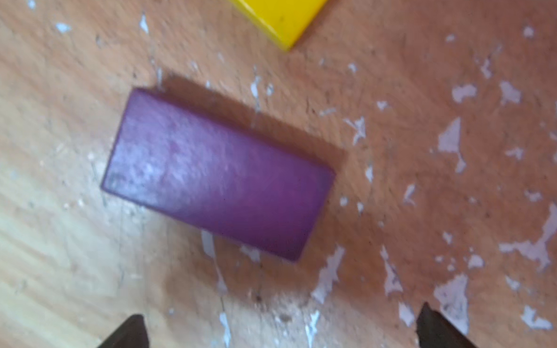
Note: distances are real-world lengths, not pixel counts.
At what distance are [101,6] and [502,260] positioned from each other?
0.510 ft

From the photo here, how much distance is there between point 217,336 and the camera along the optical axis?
0.116 m

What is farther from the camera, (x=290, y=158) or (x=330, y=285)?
(x=330, y=285)

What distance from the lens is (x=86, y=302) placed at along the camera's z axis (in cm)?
11.0

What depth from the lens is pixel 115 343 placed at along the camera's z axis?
3.36 inches

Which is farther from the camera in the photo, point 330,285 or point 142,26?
point 330,285

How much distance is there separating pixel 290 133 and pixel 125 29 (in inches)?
2.24

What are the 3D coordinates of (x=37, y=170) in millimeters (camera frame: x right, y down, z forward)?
(-75, -1, 100)

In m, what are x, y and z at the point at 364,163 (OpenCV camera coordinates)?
(0.029, -0.004, 0.106)

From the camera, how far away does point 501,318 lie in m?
0.122

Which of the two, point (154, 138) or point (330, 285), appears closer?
point (154, 138)

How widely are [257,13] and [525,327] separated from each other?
144 mm

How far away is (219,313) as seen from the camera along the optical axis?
0.374 ft

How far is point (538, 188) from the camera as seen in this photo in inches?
4.41

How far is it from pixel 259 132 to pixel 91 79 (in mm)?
53

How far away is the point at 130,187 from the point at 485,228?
0.388 ft

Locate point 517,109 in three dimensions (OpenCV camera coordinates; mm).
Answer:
(82, -21, 105)

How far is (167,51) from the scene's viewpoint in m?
0.095

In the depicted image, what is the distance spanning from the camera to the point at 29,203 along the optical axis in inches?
4.01

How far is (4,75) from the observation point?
93mm

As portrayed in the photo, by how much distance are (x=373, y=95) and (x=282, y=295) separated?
0.233ft
